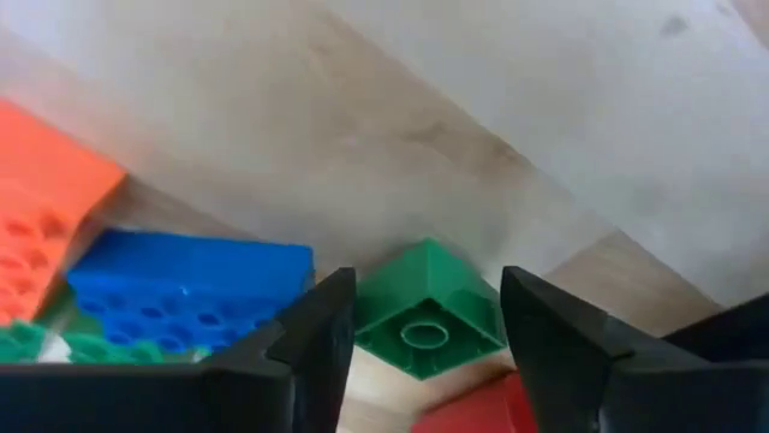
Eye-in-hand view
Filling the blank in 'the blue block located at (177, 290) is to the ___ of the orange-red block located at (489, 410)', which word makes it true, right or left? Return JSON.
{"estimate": "left"}

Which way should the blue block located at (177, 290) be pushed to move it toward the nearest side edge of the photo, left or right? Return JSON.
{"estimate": "left"}

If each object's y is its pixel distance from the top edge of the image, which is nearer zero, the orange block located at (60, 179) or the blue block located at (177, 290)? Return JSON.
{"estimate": "the orange block"}

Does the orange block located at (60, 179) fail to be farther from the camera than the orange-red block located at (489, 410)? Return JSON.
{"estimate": "yes"}

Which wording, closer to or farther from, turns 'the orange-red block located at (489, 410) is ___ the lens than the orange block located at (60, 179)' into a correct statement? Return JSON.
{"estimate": "farther from"}

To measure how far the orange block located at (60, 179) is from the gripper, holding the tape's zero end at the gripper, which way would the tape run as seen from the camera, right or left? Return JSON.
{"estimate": "left"}

